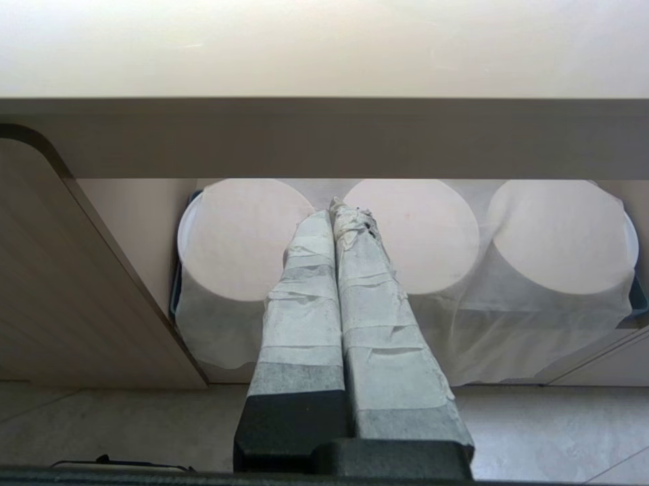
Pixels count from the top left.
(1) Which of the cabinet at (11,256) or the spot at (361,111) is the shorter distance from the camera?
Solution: spot at (361,111)
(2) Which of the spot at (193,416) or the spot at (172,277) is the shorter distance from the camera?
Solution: spot at (172,277)
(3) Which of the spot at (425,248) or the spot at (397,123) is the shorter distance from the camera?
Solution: spot at (397,123)
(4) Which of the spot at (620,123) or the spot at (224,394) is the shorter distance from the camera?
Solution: spot at (620,123)
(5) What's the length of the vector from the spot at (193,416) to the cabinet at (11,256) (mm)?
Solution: 676
